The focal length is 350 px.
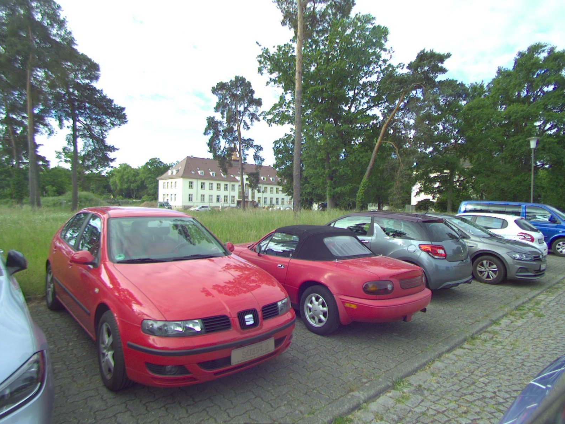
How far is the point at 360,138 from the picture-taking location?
152ft

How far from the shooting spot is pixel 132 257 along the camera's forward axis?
167 inches

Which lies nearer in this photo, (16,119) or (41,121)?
(41,121)

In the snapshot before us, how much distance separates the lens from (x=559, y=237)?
14.1 metres

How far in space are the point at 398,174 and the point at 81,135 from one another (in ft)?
130

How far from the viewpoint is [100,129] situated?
42.0 metres

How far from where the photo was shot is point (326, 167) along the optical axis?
156 ft

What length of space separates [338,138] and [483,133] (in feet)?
73.3

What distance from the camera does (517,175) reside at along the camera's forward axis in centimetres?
5527

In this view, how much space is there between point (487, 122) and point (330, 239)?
6352 centimetres

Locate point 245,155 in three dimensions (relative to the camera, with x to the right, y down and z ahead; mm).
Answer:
(-6151, -9078, 57881)

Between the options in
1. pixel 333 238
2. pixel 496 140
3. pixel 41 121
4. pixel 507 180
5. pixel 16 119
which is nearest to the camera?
pixel 333 238

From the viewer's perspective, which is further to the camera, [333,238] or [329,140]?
[329,140]

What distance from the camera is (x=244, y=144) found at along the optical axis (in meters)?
57.7

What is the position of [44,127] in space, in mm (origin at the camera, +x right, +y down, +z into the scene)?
(-29118, -10010, 40973)

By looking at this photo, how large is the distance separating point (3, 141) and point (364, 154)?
46.6 m

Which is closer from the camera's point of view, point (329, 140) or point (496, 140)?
point (329, 140)

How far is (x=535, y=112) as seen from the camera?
5773 centimetres

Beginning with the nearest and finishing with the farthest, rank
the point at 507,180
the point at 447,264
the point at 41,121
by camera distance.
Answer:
the point at 447,264 < the point at 41,121 < the point at 507,180

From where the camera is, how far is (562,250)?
13740 millimetres

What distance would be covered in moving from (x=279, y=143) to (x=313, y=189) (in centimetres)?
1305

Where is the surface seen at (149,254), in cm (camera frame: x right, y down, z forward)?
(-177, 55, 455)

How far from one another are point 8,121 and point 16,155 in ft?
15.6
